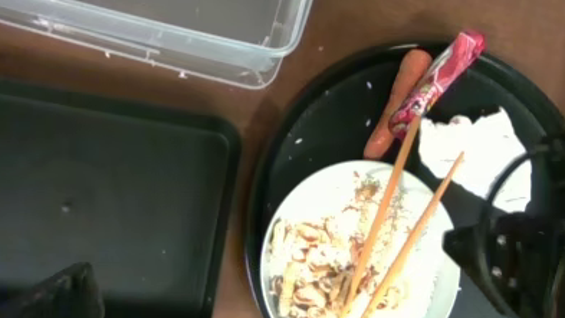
How far back from the lens is the red wrapper at pixel (440, 78), in cm?
43.3

The spot at pixel (30, 192) — depth, in cm?
42.3

The spot at pixel (114, 69) — depth, in cm?
44.1

Now find how far the red wrapper at pixel (440, 78) is from the spot at pixel (30, 192). Report lengths in cm.
38.0

The spot at pixel (426, 30) is how far from the camera, in cm?
47.6

Would you say the spot at pixel (69, 167) sits under 30 cm away from the camera? (yes/no)
no

